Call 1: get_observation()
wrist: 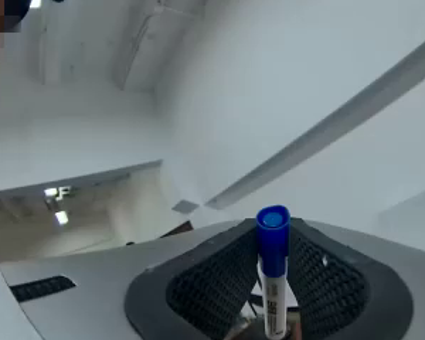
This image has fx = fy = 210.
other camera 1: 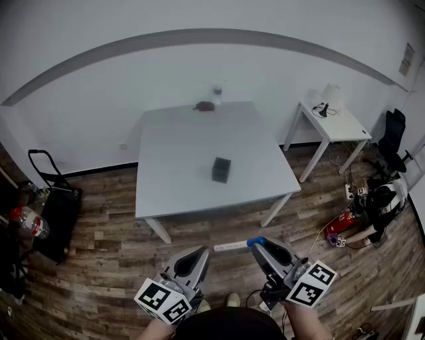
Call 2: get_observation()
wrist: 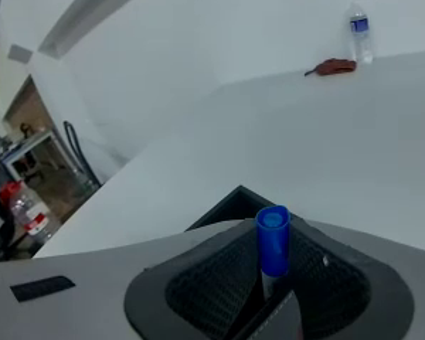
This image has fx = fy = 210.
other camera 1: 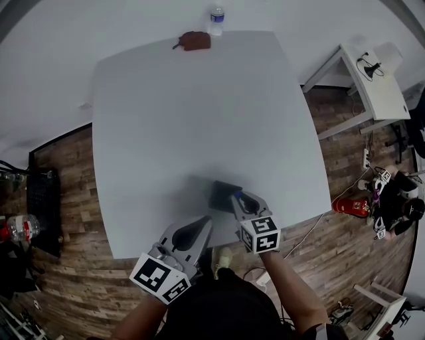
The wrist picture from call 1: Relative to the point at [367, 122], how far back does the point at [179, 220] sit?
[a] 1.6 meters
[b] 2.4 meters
[a] 1.6 meters
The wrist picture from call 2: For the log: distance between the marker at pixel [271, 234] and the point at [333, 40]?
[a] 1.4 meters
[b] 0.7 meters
[b] 0.7 meters
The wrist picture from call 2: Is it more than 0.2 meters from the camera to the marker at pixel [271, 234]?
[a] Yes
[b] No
[b] No
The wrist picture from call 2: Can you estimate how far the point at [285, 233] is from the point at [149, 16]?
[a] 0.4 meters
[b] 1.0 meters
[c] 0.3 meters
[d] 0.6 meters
[b] 1.0 meters
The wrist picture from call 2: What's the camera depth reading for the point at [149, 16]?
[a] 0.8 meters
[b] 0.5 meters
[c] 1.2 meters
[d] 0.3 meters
[a] 0.8 meters
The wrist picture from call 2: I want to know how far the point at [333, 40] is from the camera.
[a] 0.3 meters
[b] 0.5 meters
[b] 0.5 meters
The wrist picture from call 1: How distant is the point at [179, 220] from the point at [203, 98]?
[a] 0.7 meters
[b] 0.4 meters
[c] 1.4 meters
[c] 1.4 meters
